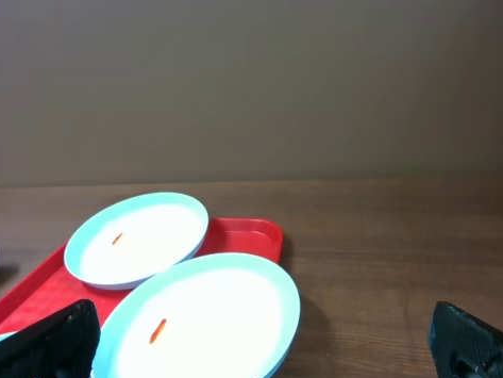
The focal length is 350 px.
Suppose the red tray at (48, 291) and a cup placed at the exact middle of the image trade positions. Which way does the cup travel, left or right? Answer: left
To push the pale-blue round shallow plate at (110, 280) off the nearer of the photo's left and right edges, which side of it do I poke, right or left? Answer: right
